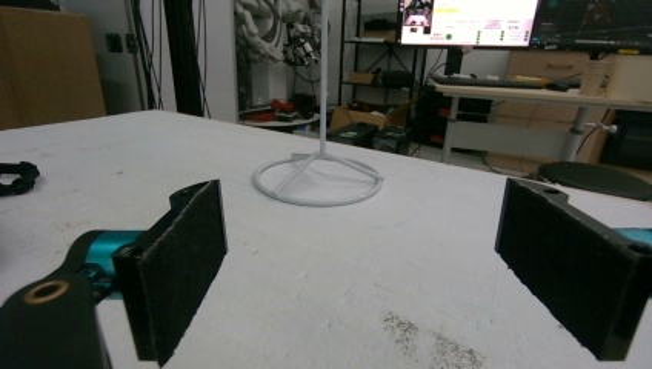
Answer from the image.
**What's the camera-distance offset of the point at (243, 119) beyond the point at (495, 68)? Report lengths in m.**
It's 0.41 metres farther away.

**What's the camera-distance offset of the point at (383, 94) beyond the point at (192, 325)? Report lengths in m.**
It's 3.12 metres farther away.

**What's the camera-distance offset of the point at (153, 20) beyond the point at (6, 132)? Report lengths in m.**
It's 0.95 metres farther away.

